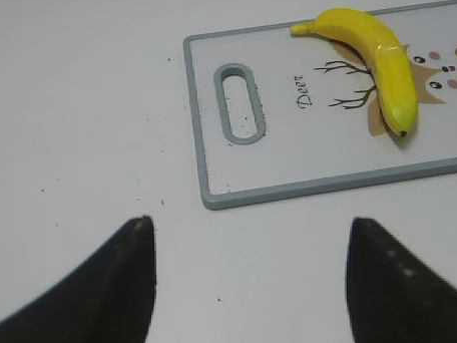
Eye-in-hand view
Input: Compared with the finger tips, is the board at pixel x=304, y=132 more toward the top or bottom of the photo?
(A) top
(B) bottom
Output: A
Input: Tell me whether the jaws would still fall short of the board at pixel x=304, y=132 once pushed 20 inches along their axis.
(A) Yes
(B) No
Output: B
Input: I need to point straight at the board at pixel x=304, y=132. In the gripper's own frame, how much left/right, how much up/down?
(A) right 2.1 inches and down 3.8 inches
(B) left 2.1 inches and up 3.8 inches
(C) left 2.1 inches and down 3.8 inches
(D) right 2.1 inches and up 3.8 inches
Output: A
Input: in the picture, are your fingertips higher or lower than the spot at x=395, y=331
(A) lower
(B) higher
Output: B
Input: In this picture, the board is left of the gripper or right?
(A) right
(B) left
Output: A
